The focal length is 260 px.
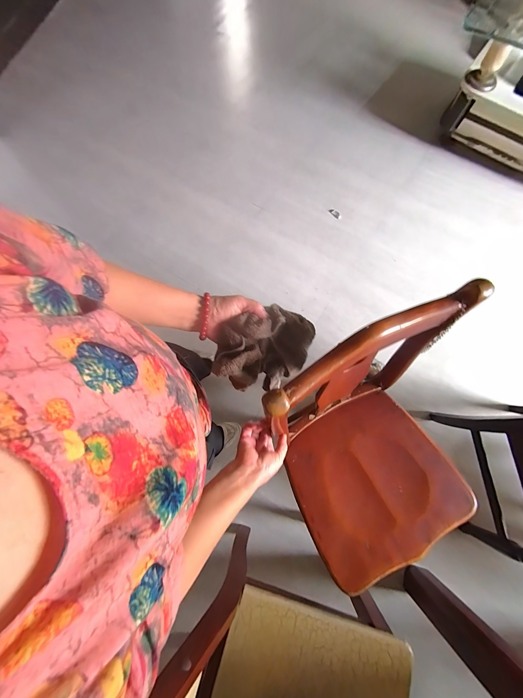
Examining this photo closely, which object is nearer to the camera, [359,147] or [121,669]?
[121,669]

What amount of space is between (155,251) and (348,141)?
125.4cm

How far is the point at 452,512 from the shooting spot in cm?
64.4

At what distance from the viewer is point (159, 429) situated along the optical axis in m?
0.219

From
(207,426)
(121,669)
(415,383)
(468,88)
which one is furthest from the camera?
(468,88)

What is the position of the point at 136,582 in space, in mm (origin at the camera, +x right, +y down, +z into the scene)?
(-86, 160, 180)

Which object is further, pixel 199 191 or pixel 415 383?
pixel 199 191

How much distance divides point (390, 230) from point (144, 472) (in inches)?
65.93

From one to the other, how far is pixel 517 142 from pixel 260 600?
7.462 feet

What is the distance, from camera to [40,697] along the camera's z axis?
126 millimetres

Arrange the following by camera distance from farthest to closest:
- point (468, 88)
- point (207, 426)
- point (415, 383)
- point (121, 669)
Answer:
point (468, 88) → point (415, 383) → point (207, 426) → point (121, 669)

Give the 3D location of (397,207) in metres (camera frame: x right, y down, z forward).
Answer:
(0.763, -0.791, 1.480)

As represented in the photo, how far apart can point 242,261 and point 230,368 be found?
1.263 metres

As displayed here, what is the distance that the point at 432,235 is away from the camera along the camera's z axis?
1.468 m

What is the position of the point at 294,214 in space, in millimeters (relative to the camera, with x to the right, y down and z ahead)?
(182, -754, 1485)

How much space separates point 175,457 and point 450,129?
6.934 feet

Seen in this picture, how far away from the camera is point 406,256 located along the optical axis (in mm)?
1449

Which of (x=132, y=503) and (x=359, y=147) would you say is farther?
(x=359, y=147)

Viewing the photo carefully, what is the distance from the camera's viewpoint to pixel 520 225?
1412mm

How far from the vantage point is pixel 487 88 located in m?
1.348

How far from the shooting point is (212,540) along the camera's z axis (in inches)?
14.18

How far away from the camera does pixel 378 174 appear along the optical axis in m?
1.456

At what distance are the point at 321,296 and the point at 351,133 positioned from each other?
99.3 centimetres
